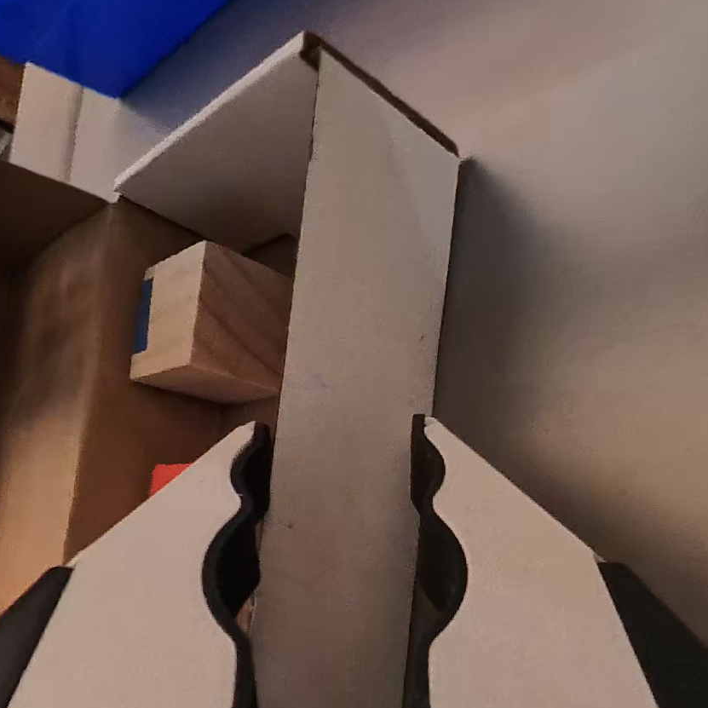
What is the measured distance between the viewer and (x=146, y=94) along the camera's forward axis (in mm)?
408

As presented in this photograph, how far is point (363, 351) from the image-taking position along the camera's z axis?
6.28 inches

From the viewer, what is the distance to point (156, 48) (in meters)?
0.388

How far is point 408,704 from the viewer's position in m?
0.158

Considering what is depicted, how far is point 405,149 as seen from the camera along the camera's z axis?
0.180 m

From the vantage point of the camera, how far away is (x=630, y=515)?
0.436 ft

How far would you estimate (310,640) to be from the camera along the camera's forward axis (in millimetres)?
137

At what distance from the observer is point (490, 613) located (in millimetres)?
81
